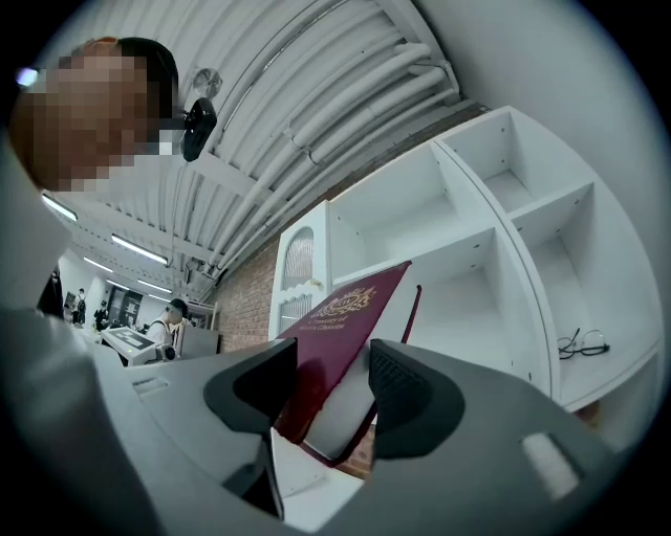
> the depth at the book @ (342, 335)? Answer in centimeters.
About 11.0 cm
> Find the depth of point (237, 195). Answer in centimeters.
About 155.7 cm
> Give the depth of point (195, 255) relative to the camera. Answer in centimeters.
About 231.5 cm
> How far is the book @ (342, 335) located from point (253, 355)? Answer in centimeters.
About 6.3 cm
> I'm wondering how far point (387, 247) is from point (207, 190). Answer in centimeters.
About 203.4 cm
> i need the depth for point (387, 247)
Answer in centimeters.
About 59.7 cm
> Need depth of point (207, 190) from the camera. Answer in centimeters.
About 142.8 cm
> What's the depth of point (476, 269) in this frame? Answer in centimeters.
About 37.1 cm
